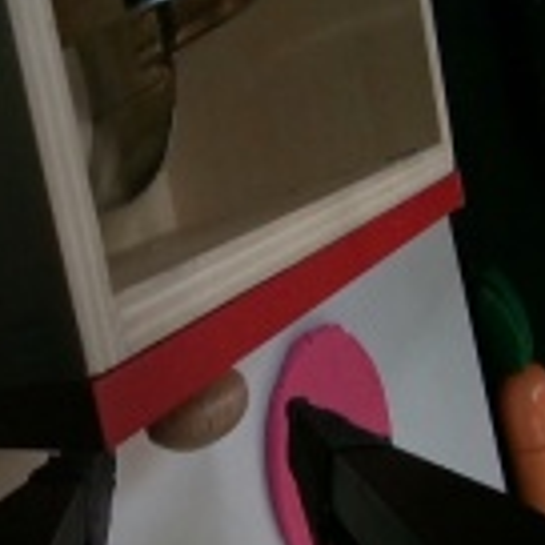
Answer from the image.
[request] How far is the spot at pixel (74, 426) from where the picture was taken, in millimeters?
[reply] 82 mm
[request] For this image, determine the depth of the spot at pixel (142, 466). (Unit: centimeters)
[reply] 19.7 cm
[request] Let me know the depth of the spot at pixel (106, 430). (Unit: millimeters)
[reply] 79 mm
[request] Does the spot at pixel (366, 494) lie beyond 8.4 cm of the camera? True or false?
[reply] true
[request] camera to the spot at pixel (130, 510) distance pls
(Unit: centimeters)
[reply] 19.1 cm
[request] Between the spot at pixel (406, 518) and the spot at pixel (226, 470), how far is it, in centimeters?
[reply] 14.2 cm
